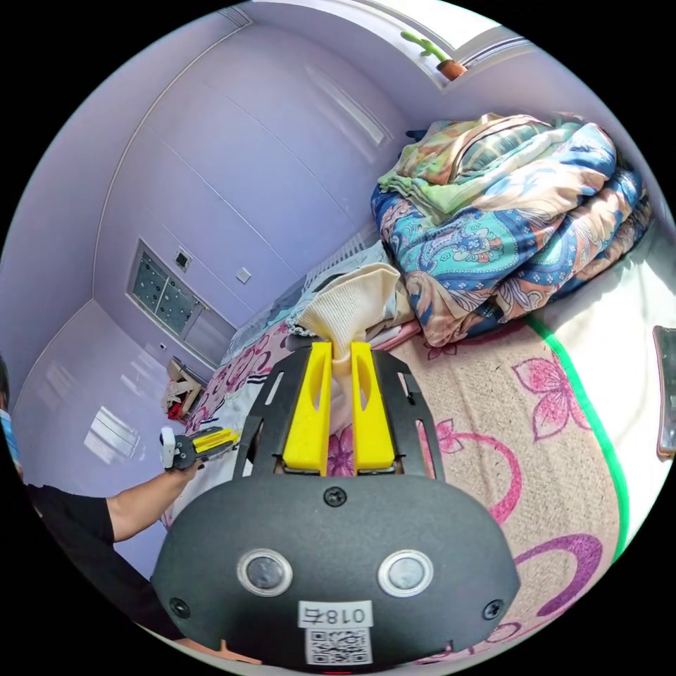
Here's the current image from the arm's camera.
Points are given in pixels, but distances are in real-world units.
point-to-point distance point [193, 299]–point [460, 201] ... 190 centimeters.
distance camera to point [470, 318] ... 22 centimeters.
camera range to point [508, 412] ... 15 centimeters.
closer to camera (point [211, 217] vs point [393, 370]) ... Point [393, 370].
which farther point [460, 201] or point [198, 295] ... Point [198, 295].
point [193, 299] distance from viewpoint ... 143 centimeters.
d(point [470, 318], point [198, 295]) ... 184 centimeters.
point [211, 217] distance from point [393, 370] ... 153 centimeters.
